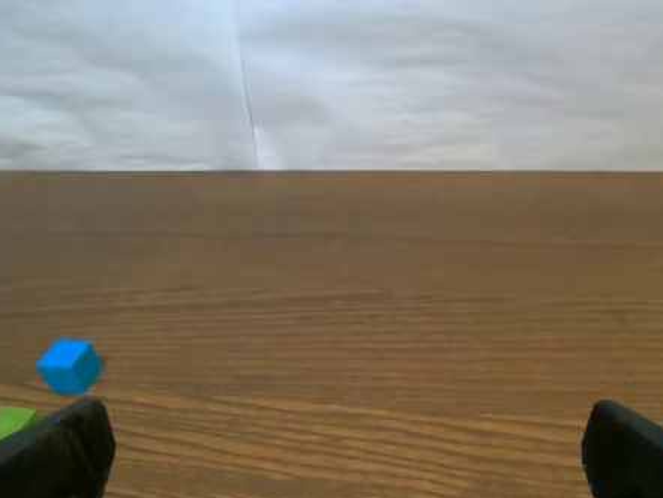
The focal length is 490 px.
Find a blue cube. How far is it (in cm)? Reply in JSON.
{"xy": [69, 365], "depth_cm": 33.1}
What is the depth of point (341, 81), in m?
0.58
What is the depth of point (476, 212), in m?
0.53
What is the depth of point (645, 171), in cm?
58.5
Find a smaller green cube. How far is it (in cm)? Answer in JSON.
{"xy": [9, 419], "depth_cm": 28.8}
